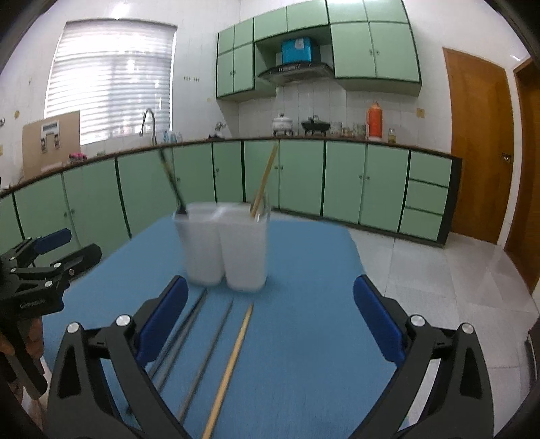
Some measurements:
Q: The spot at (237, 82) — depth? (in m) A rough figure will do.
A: 2.0 metres
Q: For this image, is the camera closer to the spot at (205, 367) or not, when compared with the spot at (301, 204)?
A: yes
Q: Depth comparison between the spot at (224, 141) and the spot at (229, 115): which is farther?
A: the spot at (229, 115)
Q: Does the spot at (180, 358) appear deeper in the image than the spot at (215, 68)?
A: no
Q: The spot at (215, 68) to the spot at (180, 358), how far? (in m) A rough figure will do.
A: 2.9 metres
